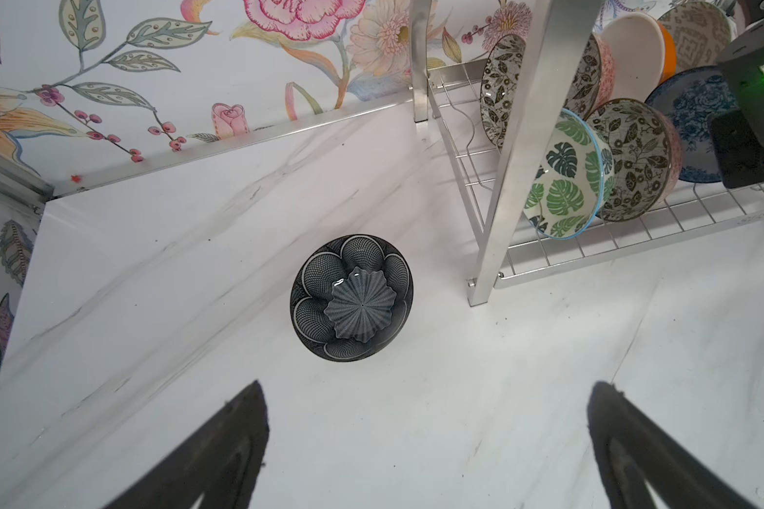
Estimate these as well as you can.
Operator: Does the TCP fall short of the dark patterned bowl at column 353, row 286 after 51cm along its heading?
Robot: No.
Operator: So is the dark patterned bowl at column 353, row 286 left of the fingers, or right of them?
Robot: Left!
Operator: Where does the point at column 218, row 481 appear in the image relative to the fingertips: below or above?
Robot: Below.
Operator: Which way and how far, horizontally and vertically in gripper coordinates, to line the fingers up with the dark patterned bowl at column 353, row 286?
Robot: Left: 8.0cm, then down: 13.2cm.
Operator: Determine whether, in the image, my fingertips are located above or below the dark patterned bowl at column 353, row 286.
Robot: Below.
